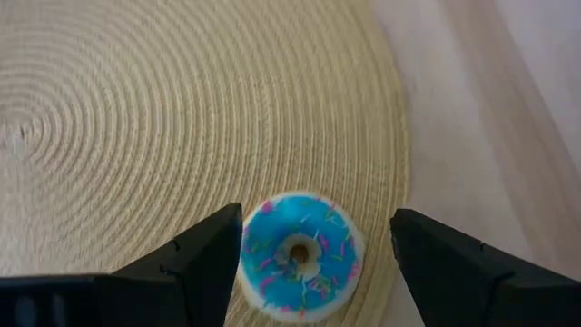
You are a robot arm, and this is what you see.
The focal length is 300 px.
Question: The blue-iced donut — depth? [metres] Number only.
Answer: 0.109

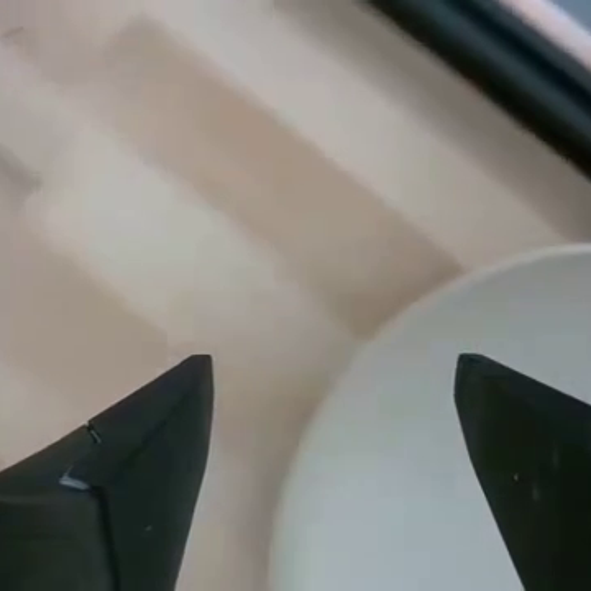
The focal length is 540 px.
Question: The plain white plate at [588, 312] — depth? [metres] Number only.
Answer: 0.168

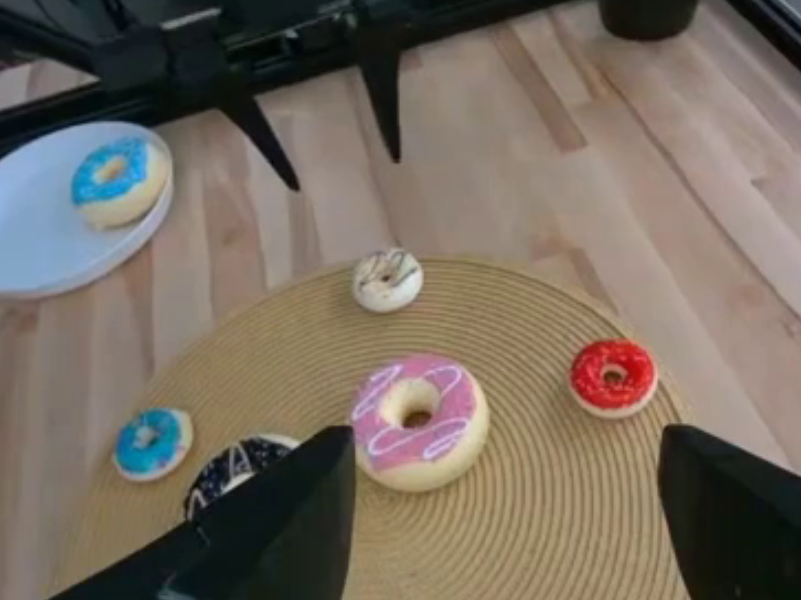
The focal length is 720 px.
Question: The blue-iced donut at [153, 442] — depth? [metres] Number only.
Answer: 0.441

